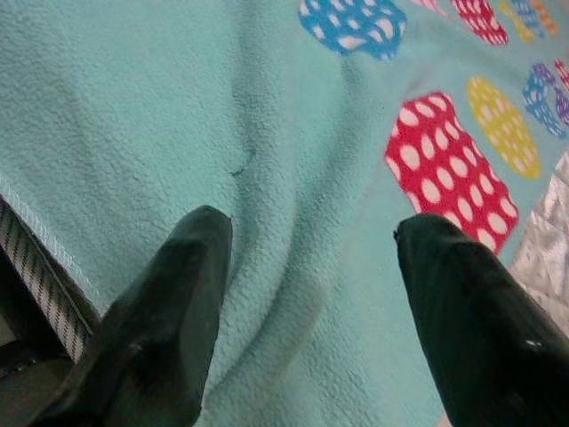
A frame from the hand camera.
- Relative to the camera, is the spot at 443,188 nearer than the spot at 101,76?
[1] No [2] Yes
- 1
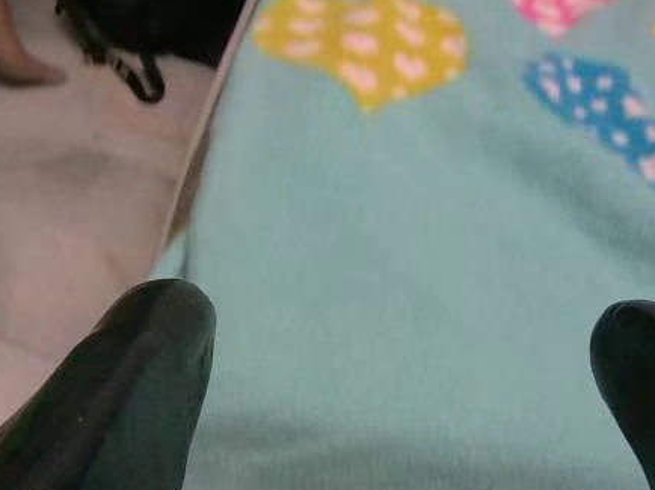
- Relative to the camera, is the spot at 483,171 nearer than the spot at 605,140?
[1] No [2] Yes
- 2
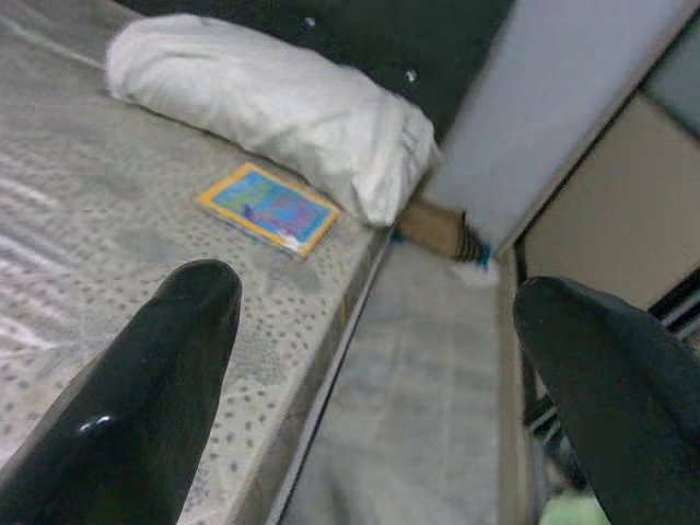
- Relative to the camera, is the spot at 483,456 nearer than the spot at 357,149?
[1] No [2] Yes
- 1
